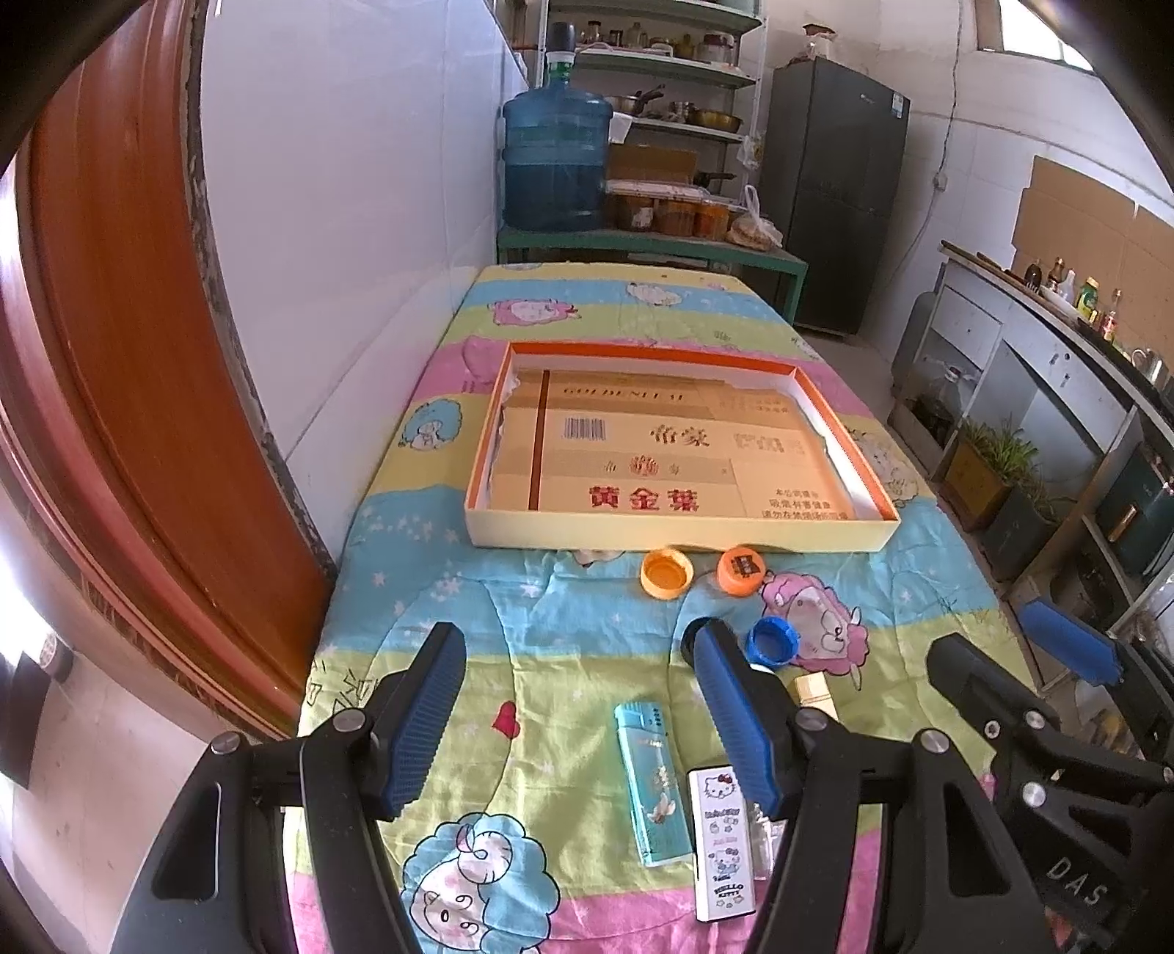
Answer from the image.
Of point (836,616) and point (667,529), point (836,616) is lower.
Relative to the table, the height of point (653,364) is 16 millimeters.
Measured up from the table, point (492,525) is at 22 millimeters.
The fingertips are 100 millimeters off the table.
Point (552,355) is 20 millimeters above the table.
